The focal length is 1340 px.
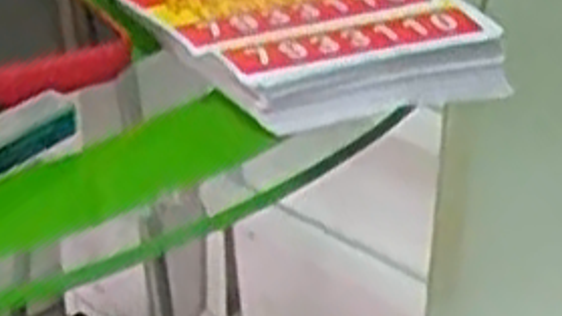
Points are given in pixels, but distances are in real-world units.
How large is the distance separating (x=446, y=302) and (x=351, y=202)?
0.258 m

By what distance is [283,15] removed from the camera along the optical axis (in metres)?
0.448

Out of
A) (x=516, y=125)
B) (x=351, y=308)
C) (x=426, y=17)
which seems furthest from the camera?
(x=351, y=308)

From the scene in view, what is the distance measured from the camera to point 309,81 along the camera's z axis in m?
0.424

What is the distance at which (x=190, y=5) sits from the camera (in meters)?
0.459

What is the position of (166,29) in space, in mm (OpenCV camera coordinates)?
(-37, -41, 438)

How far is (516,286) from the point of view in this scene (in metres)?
0.790

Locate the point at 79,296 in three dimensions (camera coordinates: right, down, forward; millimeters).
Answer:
(-190, 131, 1272)

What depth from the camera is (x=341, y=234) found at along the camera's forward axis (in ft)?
3.682

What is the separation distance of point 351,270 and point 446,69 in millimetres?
720

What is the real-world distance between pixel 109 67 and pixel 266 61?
0.055 m

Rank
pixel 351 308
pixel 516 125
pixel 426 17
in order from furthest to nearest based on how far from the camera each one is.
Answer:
pixel 351 308 > pixel 516 125 > pixel 426 17

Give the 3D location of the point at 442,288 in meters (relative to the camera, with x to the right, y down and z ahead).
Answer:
(0.102, 0.082, 0.841)

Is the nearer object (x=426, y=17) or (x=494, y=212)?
(x=426, y=17)

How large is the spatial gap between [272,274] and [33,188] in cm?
86.8

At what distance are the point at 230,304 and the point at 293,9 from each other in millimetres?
882

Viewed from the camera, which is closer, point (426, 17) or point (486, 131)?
point (426, 17)

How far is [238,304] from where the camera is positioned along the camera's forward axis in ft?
4.280

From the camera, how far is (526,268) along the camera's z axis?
0.781 m

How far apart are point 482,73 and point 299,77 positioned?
0.073 meters

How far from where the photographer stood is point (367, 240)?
112.6 centimetres

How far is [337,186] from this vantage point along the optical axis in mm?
1072
